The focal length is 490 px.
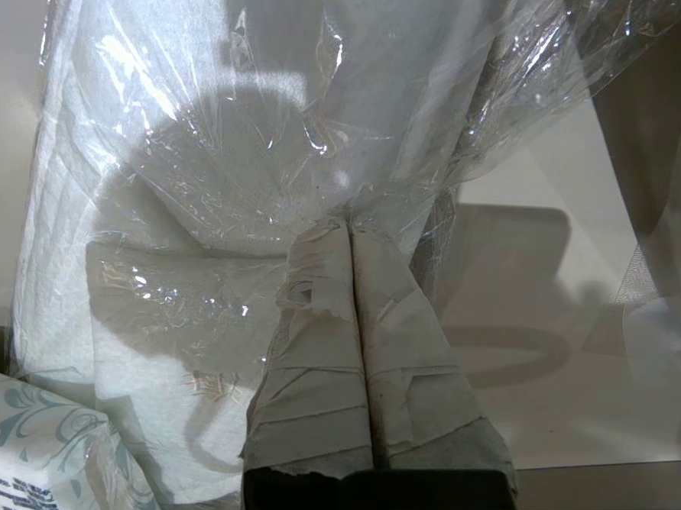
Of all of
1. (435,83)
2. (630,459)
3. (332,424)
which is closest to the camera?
(332,424)

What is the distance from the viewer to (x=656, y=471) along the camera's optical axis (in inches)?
8.57

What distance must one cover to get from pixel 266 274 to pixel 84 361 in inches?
3.10

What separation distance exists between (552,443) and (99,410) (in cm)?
18.8

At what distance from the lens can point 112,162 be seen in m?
0.142

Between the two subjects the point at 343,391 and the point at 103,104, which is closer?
the point at 343,391

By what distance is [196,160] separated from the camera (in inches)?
5.65

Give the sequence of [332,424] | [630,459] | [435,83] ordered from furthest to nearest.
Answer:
1. [630,459]
2. [435,83]
3. [332,424]

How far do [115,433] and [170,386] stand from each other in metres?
0.027

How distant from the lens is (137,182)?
0.478 feet

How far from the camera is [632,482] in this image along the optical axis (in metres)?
0.218

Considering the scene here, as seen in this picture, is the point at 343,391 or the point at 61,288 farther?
the point at 61,288

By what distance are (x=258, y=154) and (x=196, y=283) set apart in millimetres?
48

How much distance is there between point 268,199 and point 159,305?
0.053 m

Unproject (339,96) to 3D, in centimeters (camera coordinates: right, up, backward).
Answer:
(-0.1, 4.3, -13.3)

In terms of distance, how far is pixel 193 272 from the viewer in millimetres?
157

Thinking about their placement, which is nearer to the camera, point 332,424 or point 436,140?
point 332,424

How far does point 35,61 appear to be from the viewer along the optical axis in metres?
0.133

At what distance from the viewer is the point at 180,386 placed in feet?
0.547

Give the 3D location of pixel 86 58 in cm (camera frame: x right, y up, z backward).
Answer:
(-6.9, 5.4, -12.9)

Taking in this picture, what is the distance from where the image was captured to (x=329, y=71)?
130 mm

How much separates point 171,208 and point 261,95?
4.5cm

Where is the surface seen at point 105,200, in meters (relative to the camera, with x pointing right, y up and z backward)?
(-0.073, 0.017, -0.147)
